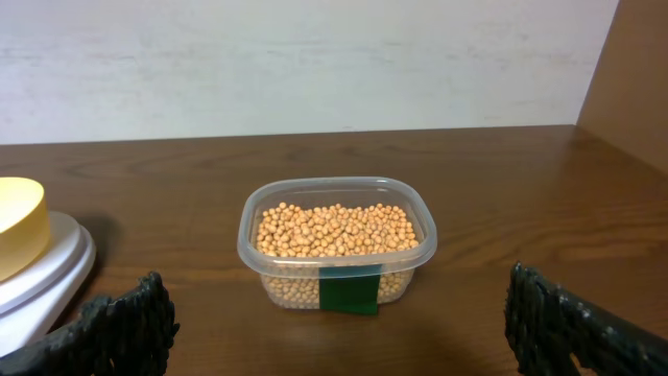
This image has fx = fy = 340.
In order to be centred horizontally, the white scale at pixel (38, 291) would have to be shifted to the right.
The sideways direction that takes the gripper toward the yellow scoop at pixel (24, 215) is left.
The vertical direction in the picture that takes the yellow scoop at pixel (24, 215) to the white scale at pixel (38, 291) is down.
